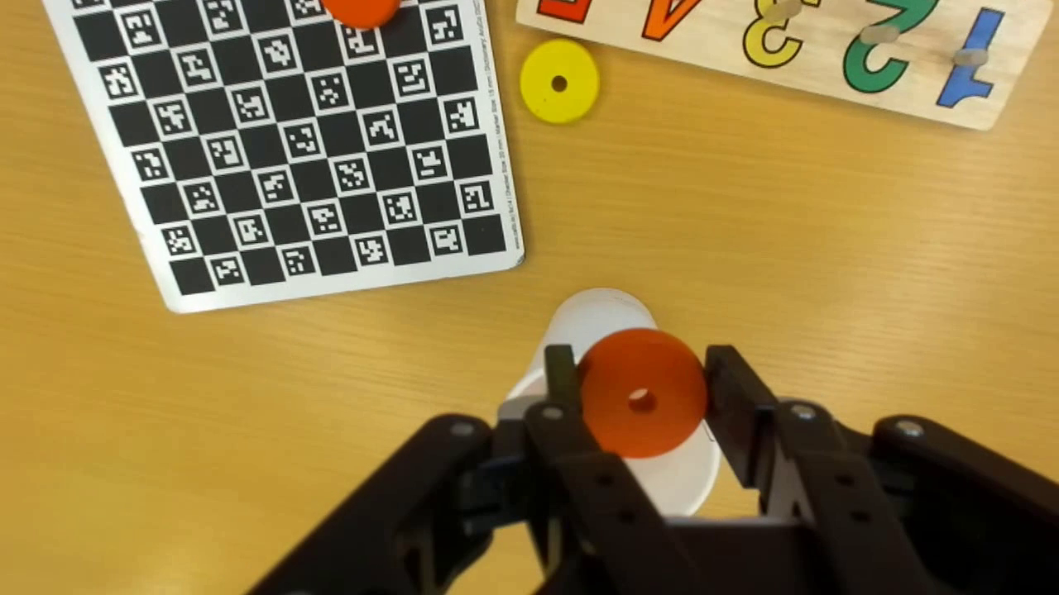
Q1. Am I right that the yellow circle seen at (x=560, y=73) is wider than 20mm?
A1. yes

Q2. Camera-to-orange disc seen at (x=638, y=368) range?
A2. 163mm

